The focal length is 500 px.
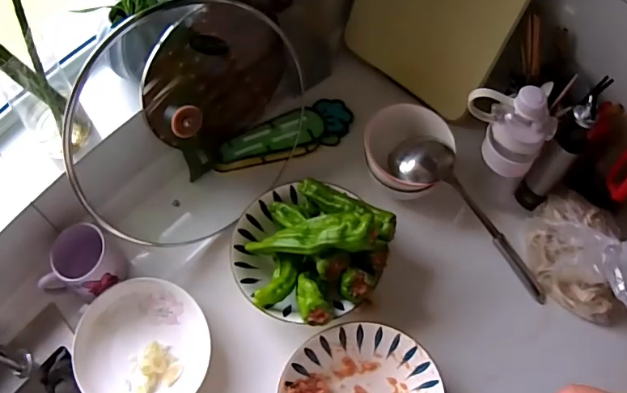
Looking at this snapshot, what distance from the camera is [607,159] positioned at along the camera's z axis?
24.93 inches

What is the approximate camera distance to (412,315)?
0.655 meters

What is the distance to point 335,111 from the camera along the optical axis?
32.73 inches

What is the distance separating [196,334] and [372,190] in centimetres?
33.5

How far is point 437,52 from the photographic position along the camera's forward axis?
0.770m

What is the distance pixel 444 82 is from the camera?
79.2 centimetres

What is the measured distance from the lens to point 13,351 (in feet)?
2.152

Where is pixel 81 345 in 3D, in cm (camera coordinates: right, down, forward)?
(-32.4, 19.7, 61.6)

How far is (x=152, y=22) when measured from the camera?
0.616m

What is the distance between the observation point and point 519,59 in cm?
69.7

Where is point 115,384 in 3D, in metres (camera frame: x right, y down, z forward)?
(-0.274, 0.250, 0.610)

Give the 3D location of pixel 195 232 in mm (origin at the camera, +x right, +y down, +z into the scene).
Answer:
(-245, 72, 1016)

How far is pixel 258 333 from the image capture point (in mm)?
622
